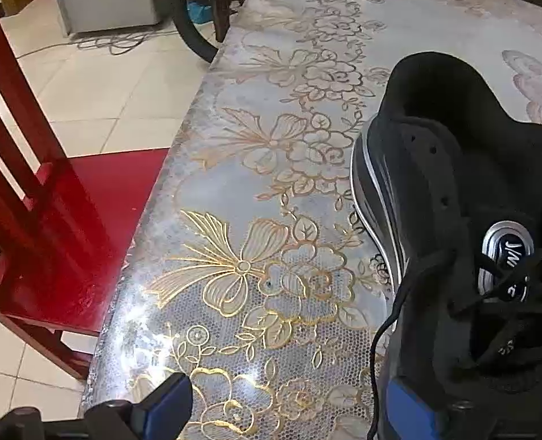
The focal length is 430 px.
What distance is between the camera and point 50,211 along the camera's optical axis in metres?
0.730

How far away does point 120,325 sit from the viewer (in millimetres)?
243

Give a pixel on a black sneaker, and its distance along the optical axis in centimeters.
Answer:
(467, 211), 18.3 centimeters

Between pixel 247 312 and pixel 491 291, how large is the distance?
5.50 inches

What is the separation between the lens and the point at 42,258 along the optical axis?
66.8 cm

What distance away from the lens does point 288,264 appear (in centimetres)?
26.7

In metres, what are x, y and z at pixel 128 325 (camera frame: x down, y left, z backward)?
(0.062, 0.087, -0.243)

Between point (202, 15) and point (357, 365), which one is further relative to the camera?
point (202, 15)

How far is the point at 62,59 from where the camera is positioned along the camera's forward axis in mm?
1866

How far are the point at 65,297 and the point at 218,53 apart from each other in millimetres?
453

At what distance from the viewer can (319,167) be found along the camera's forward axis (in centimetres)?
31.8

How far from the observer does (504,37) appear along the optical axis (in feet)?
1.575

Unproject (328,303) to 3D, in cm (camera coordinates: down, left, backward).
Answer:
(5.0, -3.4, -25.0)

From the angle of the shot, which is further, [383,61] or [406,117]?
[383,61]

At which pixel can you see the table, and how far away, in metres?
[279,120], 0.351 metres

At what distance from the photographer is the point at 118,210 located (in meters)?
0.720

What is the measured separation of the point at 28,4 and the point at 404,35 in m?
3.133

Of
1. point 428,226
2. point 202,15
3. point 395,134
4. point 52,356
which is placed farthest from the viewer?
point 202,15

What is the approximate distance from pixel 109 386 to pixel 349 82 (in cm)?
32.8
